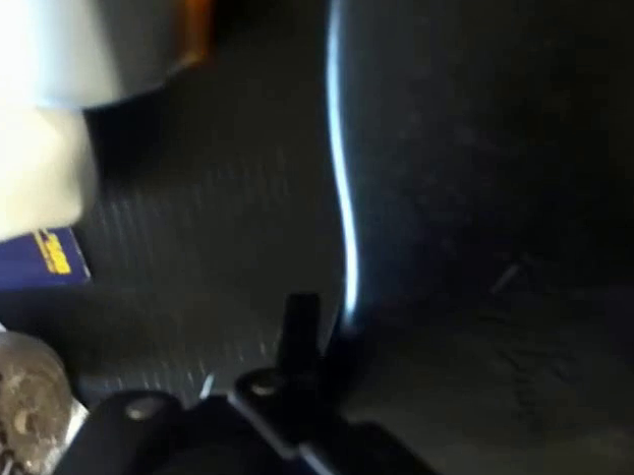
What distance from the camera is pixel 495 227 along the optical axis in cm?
12.6

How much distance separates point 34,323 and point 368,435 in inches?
6.98

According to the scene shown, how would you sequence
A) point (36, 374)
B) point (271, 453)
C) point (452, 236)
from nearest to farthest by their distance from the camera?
point (271, 453) < point (452, 236) < point (36, 374)

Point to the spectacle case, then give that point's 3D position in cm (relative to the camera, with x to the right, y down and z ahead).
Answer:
[563, 111], at (3.9, -2.0, 11.6)

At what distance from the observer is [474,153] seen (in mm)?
121

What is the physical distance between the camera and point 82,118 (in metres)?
0.18

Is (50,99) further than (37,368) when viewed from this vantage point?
No

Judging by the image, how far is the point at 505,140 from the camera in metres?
0.12

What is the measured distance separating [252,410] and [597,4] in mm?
79

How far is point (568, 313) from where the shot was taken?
0.13m

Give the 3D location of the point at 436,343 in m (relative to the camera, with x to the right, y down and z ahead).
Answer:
(0.022, 0.020, 0.137)

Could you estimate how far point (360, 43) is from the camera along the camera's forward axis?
0.12 metres

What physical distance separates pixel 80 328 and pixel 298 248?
85 mm

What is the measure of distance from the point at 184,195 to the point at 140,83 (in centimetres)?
6.7

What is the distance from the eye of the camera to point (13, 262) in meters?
0.24

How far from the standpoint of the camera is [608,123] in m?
0.12

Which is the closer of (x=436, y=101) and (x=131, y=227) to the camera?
(x=436, y=101)

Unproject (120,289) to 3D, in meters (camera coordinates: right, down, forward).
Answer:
(-0.059, 0.016, 0.228)
